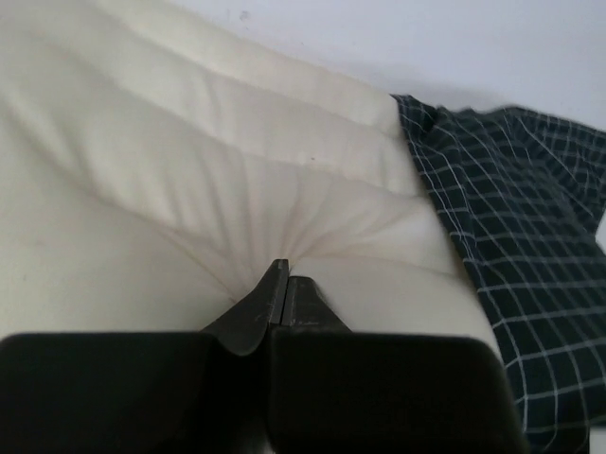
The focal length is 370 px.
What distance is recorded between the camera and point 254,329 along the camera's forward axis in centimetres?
8.1

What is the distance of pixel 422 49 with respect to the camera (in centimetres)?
37.7

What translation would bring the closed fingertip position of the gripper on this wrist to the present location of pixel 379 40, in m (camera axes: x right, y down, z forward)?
(0.078, -0.200, 0.213)

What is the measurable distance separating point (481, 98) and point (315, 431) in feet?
1.468

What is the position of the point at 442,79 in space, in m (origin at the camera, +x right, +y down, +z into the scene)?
(0.143, -0.154, 0.387)

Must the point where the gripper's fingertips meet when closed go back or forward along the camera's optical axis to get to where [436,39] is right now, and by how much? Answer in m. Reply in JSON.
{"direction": "forward", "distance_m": 0.230}

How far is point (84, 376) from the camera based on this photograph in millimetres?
31

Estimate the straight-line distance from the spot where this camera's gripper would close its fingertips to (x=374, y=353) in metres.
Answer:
0.117

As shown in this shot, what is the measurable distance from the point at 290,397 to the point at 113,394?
1.5 cm

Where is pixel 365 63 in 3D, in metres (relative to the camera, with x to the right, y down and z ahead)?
(0.059, -0.159, 0.361)

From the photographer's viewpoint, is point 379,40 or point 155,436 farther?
point 379,40

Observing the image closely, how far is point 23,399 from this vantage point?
30mm

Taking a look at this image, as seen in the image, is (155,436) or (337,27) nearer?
(155,436)

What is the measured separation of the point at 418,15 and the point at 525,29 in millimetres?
135

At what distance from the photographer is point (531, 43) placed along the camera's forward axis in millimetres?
412

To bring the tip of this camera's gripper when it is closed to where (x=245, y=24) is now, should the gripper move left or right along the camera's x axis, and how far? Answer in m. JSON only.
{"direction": "left", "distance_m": 0.046}

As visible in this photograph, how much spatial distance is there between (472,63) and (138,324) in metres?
0.403

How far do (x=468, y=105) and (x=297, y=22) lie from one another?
0.655 ft

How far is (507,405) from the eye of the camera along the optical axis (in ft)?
0.100

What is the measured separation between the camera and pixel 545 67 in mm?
421

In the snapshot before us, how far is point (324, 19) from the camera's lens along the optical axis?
0.344m

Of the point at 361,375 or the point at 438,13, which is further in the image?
the point at 438,13

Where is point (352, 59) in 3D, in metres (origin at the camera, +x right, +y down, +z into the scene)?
(0.045, -0.162, 0.357)

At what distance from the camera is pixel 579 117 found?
44.6 centimetres

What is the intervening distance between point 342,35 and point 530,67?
227 mm
